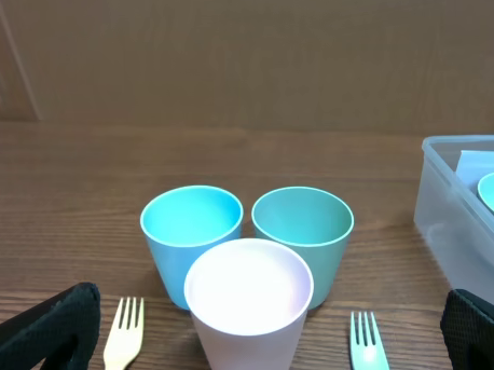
Input: Which direction, right or left, would a robot push the blue cup seen at (x=192, y=217) to get it to the green fork seen at (x=367, y=353)?
Output: right
Input: To decrease the distance from the green fork seen at (x=367, y=353), which vertical direction in the image should the gripper take?
Output: down
Input: Moving the blue cup seen at (x=192, y=217) toward the green fork seen at (x=367, y=353): up or down, as seen in the picture?
Output: down
